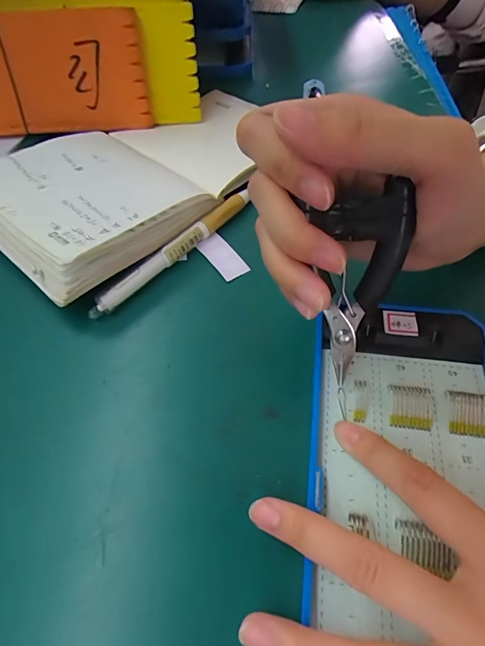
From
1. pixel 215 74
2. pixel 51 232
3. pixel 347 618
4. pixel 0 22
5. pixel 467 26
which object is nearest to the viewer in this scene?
pixel 347 618

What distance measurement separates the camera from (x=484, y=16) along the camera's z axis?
1.834 ft

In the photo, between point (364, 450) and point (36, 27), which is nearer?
point (364, 450)

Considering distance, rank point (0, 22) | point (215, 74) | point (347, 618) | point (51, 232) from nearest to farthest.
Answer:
point (347, 618) → point (51, 232) → point (0, 22) → point (215, 74)

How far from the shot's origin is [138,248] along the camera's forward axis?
23.8 cm

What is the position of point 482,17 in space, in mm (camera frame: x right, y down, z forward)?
(345, -441, 560)

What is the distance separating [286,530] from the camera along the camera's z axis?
0.149 metres

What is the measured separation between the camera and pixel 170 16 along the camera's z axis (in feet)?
0.973

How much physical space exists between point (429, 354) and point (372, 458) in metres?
0.072

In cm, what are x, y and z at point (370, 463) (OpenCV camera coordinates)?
(5.4, 5.9, 16.3)

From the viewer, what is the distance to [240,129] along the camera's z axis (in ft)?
0.481

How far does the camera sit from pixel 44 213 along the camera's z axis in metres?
0.232

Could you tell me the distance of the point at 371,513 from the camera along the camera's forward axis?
16.4 cm

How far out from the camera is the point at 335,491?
0.557 feet

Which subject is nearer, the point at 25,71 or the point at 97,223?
the point at 97,223

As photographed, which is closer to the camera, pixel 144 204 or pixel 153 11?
pixel 144 204

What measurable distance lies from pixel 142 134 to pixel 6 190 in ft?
0.435

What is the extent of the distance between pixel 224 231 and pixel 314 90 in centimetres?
18.5

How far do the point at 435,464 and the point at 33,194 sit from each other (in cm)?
27.0

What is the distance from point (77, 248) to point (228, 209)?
104 mm

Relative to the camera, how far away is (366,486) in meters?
0.170

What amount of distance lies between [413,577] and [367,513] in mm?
39

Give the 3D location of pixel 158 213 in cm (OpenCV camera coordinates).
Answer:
(-5.0, -6.6, 23.4)
